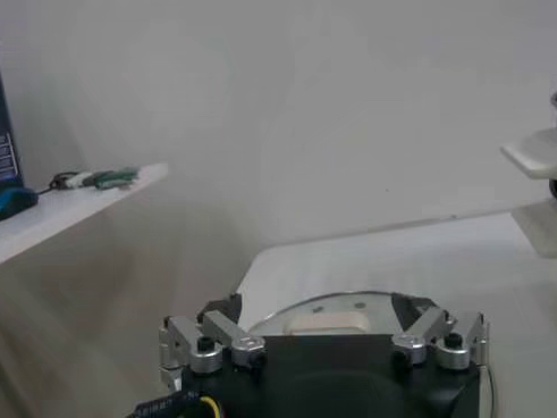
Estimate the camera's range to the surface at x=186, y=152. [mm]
716 millimeters

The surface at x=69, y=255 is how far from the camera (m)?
0.867 meters

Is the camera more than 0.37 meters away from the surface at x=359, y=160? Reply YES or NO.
YES

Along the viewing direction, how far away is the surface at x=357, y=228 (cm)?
68.5 centimeters

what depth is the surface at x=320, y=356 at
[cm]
15.6 centimeters

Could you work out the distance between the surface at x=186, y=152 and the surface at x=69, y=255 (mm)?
397 millimeters

